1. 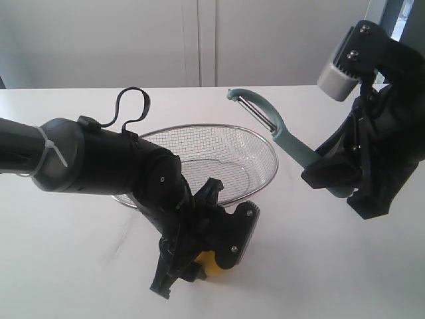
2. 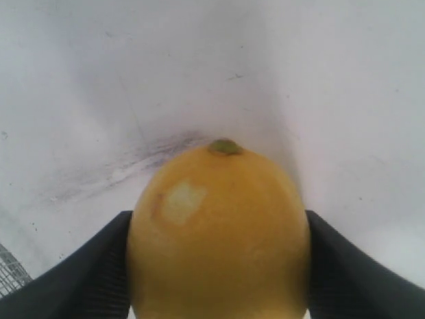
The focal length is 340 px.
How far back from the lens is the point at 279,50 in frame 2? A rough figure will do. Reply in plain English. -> The depth is 12 cm.
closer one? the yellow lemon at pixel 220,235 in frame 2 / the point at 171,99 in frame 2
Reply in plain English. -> the yellow lemon at pixel 220,235 in frame 2
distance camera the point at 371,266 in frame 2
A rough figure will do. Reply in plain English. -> About 8 cm.
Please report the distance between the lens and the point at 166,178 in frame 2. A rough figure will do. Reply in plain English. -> 9 cm, roughly.
